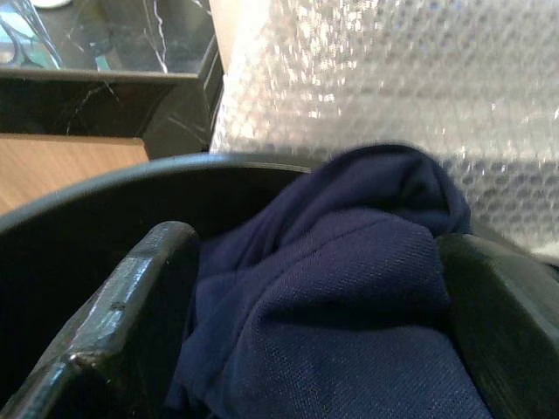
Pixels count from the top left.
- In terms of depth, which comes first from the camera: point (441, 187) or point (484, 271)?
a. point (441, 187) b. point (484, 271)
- b. point (484, 271)
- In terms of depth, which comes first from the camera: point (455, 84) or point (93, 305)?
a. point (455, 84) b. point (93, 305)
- b. point (93, 305)
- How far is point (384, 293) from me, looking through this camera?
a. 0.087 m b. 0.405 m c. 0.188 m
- a. 0.087 m
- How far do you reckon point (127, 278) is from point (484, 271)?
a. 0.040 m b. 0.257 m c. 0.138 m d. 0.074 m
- d. 0.074 m
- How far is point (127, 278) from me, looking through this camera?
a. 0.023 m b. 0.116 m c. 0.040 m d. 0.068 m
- d. 0.068 m
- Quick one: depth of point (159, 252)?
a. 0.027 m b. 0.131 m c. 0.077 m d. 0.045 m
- c. 0.077 m
